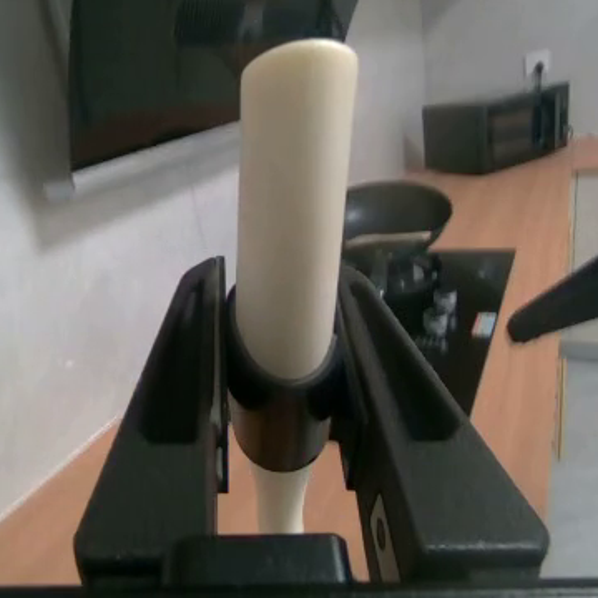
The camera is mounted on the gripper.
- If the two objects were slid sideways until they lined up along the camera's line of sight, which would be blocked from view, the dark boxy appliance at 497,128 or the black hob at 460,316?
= the dark boxy appliance
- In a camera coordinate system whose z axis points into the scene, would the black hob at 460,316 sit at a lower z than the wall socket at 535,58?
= yes
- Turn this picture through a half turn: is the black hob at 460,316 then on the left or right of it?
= left
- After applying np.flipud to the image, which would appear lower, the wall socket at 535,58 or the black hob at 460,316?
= the wall socket
